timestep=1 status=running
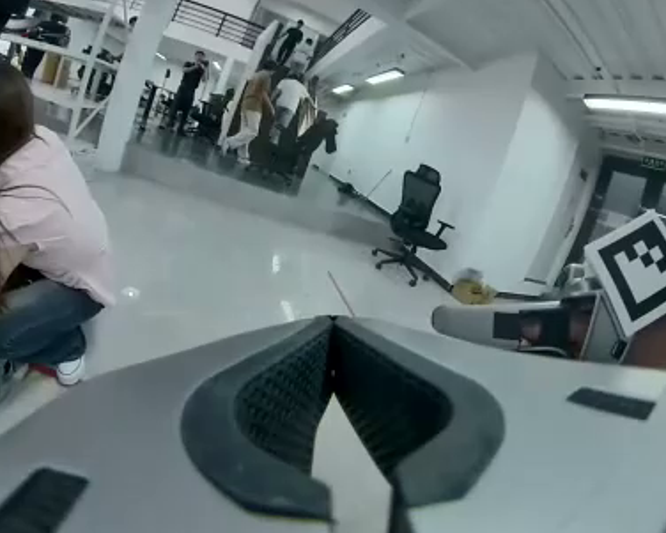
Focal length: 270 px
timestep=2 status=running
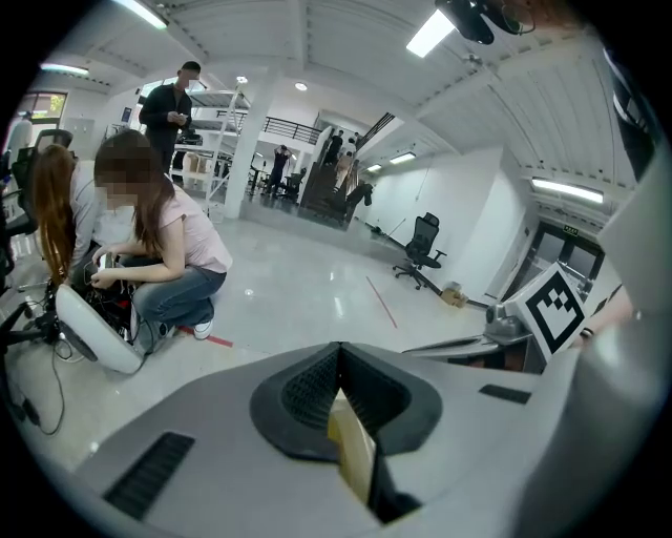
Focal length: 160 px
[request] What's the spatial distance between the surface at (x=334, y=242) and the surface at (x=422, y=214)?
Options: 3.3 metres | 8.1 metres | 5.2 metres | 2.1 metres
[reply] 2.1 metres
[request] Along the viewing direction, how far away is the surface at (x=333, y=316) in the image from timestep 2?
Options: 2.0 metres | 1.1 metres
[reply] 1.1 metres
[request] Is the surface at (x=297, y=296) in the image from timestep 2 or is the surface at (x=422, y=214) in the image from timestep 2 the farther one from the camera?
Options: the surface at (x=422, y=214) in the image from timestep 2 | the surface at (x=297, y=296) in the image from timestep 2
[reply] the surface at (x=422, y=214) in the image from timestep 2
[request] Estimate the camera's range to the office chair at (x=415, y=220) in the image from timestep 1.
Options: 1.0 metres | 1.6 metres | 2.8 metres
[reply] 2.8 metres
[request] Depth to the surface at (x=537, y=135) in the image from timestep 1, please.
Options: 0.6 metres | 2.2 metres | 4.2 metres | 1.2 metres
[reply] 2.2 metres
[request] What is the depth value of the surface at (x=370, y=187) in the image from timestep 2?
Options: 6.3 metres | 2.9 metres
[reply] 2.9 metres
